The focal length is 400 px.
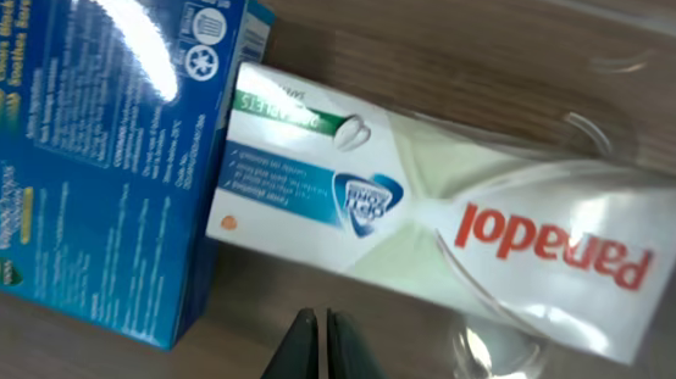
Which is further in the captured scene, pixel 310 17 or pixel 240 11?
pixel 310 17

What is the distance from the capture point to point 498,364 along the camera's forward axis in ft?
0.478

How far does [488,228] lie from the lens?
101 millimetres

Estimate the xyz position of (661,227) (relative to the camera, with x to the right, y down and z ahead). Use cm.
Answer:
(7.8, 0.9, 9.5)

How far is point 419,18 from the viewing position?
125 millimetres

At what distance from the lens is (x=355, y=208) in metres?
0.105

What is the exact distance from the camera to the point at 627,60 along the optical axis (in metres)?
0.119

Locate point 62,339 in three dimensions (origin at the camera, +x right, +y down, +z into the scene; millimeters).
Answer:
(-126, 69, 178)

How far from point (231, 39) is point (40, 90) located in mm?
57

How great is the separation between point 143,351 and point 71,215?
8.6 cm

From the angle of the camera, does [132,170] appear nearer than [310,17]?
Yes

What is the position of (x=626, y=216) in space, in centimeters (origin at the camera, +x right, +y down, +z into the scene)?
(6.9, 0.6, 9.6)

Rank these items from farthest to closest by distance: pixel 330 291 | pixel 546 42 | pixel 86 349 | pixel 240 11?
pixel 86 349 → pixel 330 291 → pixel 546 42 → pixel 240 11

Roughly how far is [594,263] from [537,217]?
1.9cm

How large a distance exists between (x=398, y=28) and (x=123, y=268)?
0.114 m

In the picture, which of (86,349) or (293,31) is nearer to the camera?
(293,31)

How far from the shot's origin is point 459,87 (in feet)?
0.418

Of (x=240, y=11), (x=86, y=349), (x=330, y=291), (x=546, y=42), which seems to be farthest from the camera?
(x=86, y=349)

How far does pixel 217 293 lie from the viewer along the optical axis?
159 mm

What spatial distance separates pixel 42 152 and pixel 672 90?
0.187 metres

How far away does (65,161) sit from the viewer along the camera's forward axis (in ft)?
0.367

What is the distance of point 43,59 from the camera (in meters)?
0.106

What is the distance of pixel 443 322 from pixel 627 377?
0.214ft
